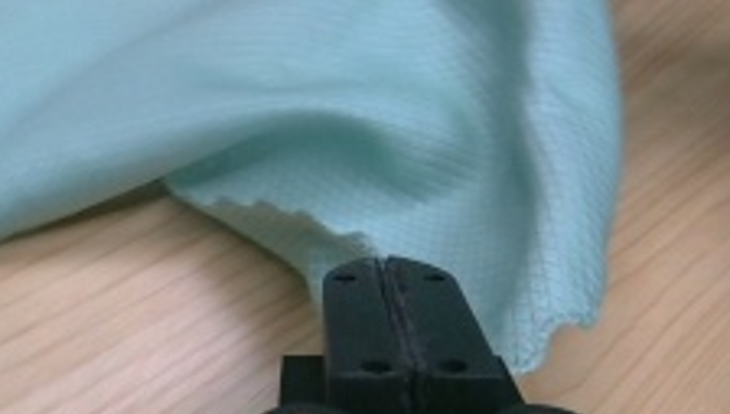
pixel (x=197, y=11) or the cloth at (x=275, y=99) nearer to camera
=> That would be the cloth at (x=275, y=99).
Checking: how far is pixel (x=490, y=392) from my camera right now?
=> Close to 80 millimetres.
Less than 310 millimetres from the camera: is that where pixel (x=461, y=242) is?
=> yes
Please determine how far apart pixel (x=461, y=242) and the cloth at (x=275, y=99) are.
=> 55 millimetres
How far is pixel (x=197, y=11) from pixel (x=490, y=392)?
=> The distance is about 163 millimetres.
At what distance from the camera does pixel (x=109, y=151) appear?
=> It's about 164 millimetres away.
